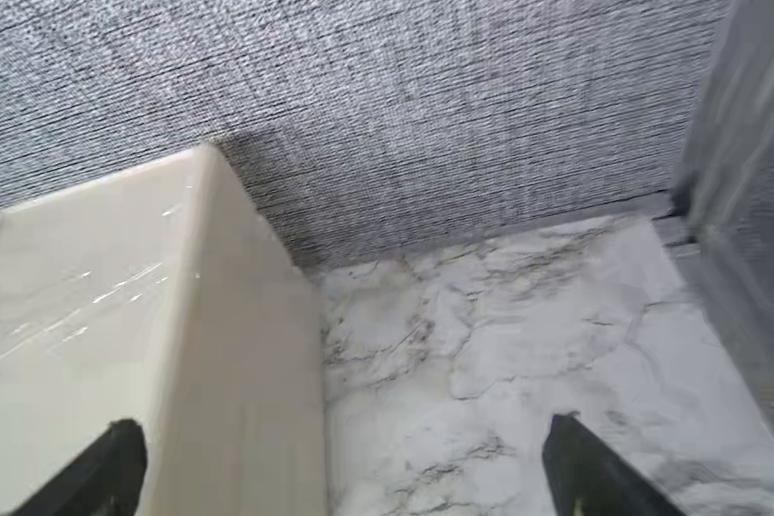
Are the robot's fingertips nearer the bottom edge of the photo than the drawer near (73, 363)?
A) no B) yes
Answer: B
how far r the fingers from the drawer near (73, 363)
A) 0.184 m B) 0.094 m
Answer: A
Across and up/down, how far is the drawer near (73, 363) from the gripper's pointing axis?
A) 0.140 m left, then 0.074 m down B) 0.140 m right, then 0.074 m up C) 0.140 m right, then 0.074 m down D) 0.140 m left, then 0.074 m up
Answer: A
